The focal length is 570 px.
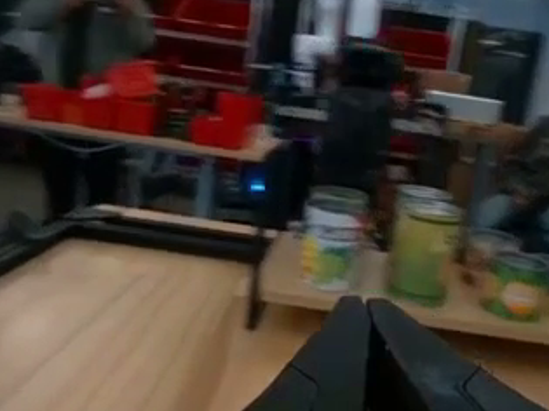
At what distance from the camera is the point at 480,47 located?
15.322ft

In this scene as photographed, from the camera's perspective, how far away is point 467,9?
4.65 m

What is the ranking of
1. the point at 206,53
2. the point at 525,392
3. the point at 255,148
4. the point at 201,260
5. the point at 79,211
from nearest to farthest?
the point at 525,392 → the point at 201,260 → the point at 79,211 → the point at 255,148 → the point at 206,53

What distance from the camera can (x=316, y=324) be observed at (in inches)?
24.32

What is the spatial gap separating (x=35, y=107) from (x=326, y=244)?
2.16 meters

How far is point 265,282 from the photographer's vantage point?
60.1 centimetres

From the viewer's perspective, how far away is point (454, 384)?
0.221ft

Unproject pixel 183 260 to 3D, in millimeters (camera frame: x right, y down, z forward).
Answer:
(-120, 74, 768)

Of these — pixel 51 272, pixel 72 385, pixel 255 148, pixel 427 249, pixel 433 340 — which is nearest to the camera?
pixel 433 340

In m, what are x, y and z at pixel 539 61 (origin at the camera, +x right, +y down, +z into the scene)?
(2.237, -1.213, 4.626)

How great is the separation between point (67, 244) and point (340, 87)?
43.0cm

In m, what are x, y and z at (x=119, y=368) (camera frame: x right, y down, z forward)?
(-0.133, 0.141, 0.493)

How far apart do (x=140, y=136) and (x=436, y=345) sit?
2.34m

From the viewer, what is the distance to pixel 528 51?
4.63 meters

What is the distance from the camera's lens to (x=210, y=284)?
2.282 ft

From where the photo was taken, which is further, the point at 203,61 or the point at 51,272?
the point at 203,61

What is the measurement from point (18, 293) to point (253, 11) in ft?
13.72

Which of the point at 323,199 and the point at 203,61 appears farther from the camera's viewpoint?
the point at 203,61

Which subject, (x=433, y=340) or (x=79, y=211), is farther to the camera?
(x=79, y=211)

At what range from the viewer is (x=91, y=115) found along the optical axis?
2.35 meters

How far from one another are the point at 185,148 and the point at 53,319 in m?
1.77

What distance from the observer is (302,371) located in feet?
0.24

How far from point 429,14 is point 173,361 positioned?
464.2 cm
